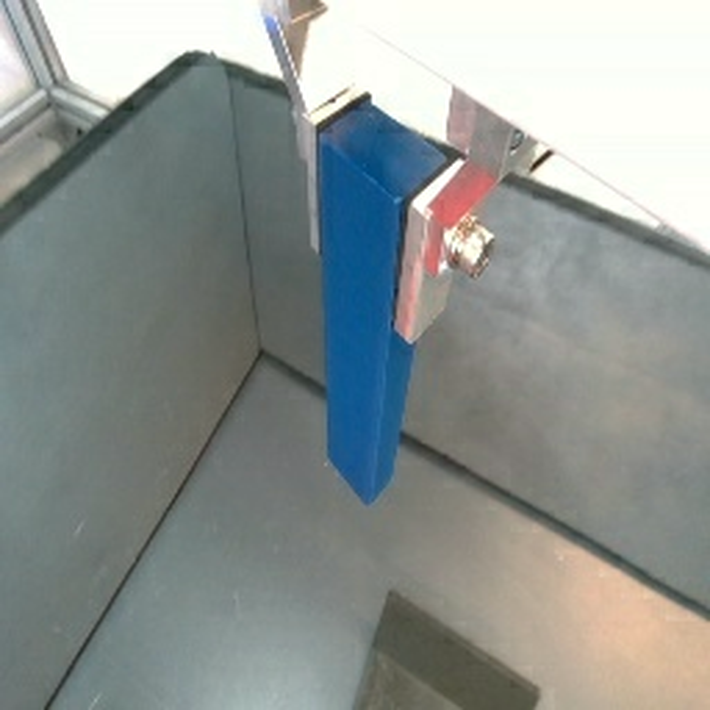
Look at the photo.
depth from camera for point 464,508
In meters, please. 0.410 meters
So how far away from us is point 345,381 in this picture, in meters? 0.190 meters
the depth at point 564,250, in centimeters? 36.9 centimeters
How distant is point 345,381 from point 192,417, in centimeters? 27.2 centimeters
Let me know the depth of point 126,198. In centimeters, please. 38.6 centimeters
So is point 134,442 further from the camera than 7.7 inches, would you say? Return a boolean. true
